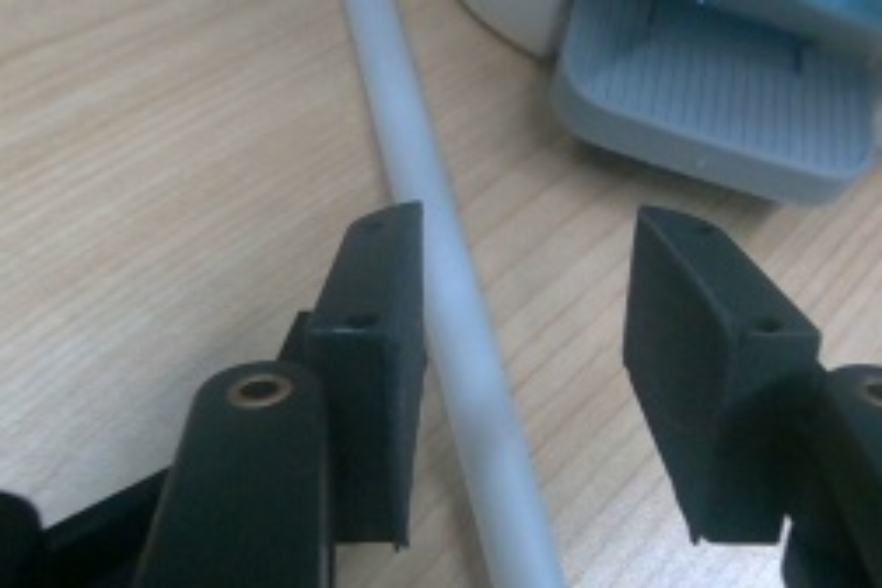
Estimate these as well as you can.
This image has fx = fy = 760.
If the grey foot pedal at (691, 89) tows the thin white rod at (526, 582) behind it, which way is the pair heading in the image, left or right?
right
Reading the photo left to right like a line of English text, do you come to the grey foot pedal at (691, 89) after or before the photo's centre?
after
